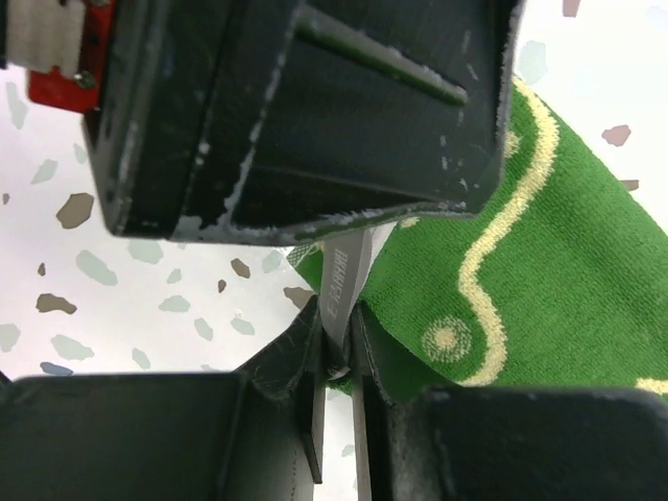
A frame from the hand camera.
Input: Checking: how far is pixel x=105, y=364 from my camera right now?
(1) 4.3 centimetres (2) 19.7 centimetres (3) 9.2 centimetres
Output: (2) 19.7 centimetres
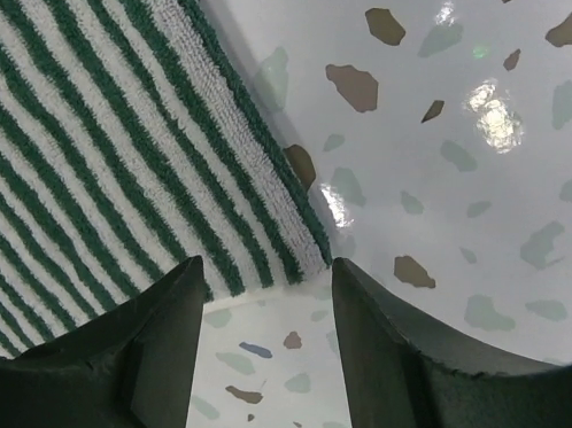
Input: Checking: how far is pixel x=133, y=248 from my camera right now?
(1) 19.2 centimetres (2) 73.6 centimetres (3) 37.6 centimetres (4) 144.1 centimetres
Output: (1) 19.2 centimetres
